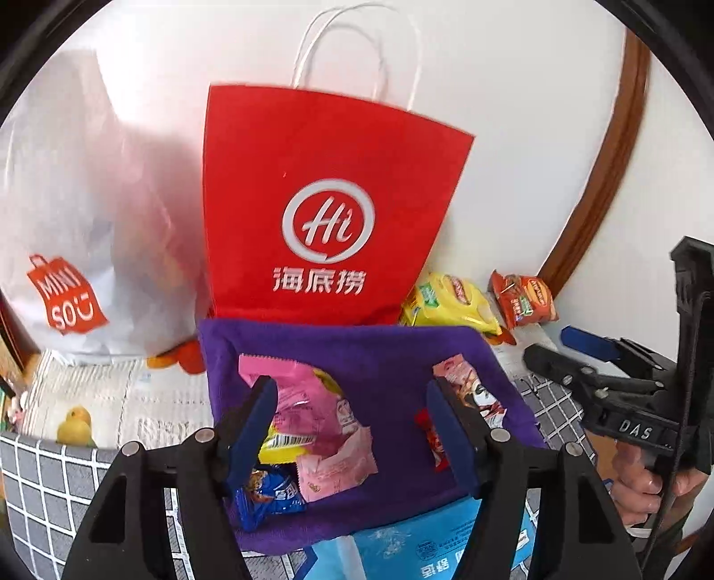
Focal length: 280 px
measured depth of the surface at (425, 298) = 38 centimetres
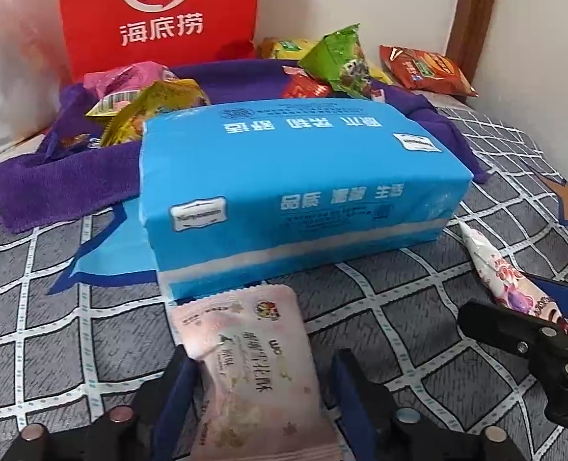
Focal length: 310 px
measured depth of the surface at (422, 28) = 50 centimetres
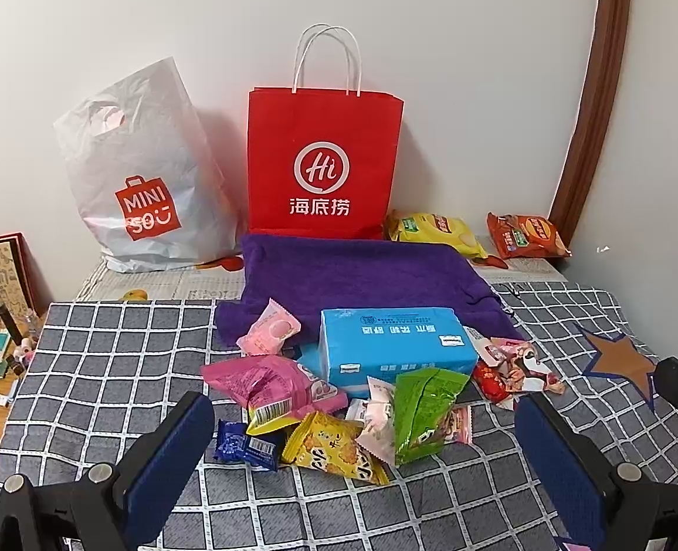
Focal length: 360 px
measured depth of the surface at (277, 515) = 24 centimetres
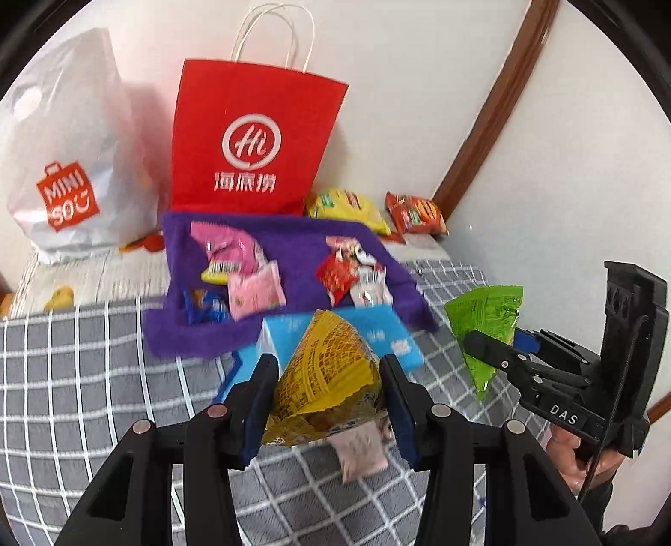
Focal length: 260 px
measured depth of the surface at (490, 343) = 16 centimetres
